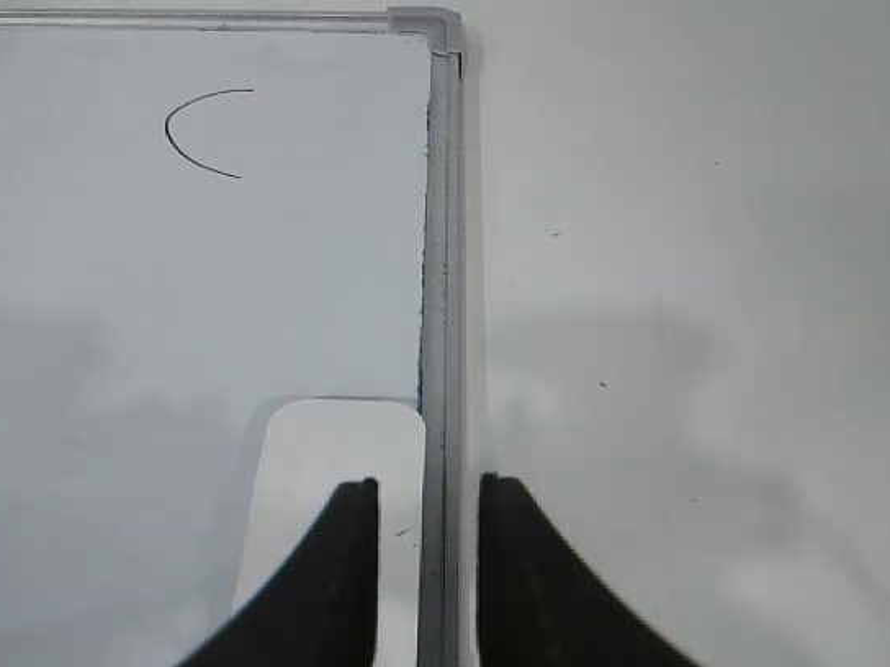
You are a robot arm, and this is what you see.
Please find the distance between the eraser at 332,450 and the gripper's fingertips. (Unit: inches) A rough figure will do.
7
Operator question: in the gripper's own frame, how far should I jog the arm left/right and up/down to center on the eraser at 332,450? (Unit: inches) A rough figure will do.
1 left, 3 down
